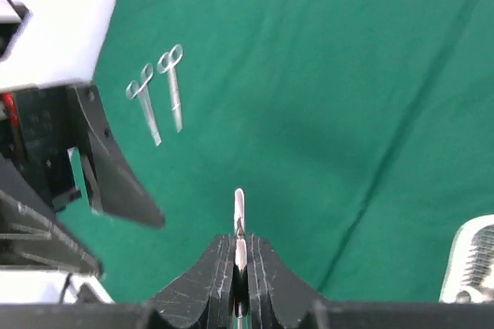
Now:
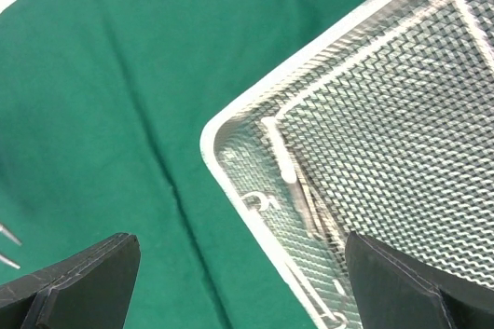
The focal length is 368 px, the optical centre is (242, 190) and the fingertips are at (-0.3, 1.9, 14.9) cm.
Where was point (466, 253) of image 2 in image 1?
out of view
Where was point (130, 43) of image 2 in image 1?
[449, 81]
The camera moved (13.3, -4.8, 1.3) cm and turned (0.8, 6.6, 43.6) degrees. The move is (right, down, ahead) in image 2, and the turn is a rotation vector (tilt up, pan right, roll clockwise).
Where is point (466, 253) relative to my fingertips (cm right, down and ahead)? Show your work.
Match in image 1: out of view, so can't triangulate
Depth ≈ 27.9 cm
Right of the camera ≈ 17.2 cm
Down from the camera ≈ 4.8 cm
Offset = (right, down, depth) − fingertips = (17.2, 4.8, 27.9) − (-0.3, 1.9, 14.9) = (17.5, 2.9, 13.0) cm
Between the fingers? no
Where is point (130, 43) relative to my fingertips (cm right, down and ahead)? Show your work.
Match in image 1: (449, 81)
Lens distortion: small
Without the rotation = (449, 81) rotated by (-0.8, -6.6, -43.6) degrees = (277, -2)
Shift in x = 277 − 130 = 147 px
Pixels from centre = 277 − 242 = 35 px
Depth = (focal length × move right − pixels from centre × move ahead) / shift = (368 × 13.3 − 35 × 1.3) / 147 = (4894.4 − 45.5) / 147 = 4848.9 / 147 = 33.0 cm
Right of the camera ≈ -10.0 cm
Down from the camera ≈ -13.3 cm
Offset = (right, down, depth) − fingertips = (-10.0, -13.3, 33.0) − (-0.3, 1.9, 14.9) = (-9.7, -15.2, 18.1) cm
Between the fingers? no
